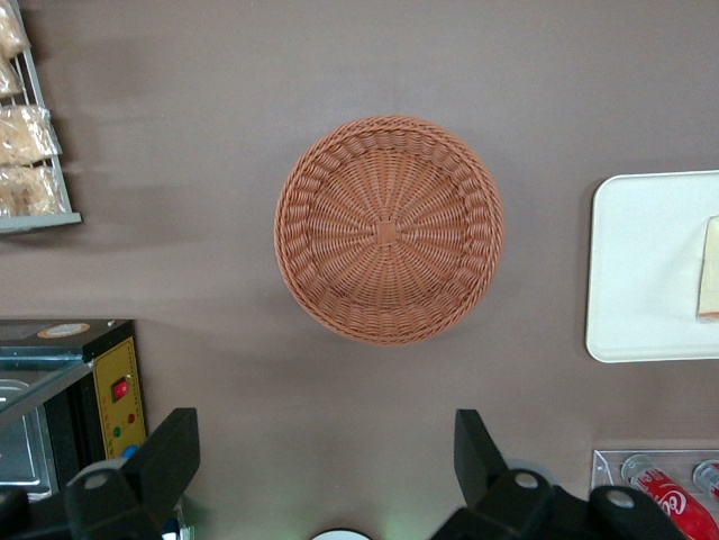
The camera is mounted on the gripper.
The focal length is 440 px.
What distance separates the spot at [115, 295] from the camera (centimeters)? I'd estimate 64.5 centimeters.
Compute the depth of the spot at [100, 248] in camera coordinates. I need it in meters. I'd say 0.632 meters.
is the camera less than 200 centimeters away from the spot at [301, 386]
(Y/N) Y
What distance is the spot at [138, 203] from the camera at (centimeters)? Estimated at 61.6 centimeters.
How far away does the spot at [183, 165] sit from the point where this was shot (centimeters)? Roughly 60.4 centimeters from the viewpoint.
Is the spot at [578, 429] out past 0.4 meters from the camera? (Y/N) Y
